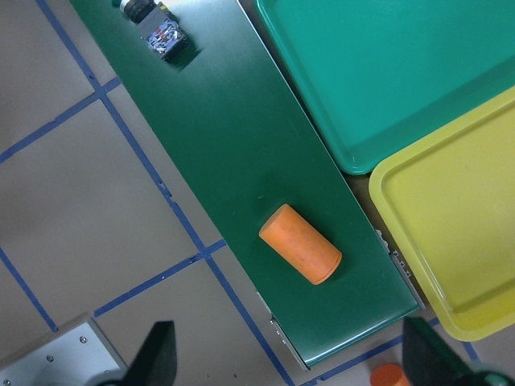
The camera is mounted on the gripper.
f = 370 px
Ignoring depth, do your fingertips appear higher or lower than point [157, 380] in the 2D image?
Higher.
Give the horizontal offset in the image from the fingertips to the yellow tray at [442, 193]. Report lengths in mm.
Right 220 mm.
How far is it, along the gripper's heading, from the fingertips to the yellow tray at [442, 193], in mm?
Roughly 314 mm.
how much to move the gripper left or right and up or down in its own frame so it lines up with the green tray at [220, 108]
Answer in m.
Left 0.054 m and up 0.127 m.
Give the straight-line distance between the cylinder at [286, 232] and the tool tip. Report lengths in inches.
Roughly 9.3 in.
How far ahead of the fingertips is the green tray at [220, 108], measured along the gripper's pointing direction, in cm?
Roughly 25.4 cm.
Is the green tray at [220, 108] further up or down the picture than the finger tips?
Up.
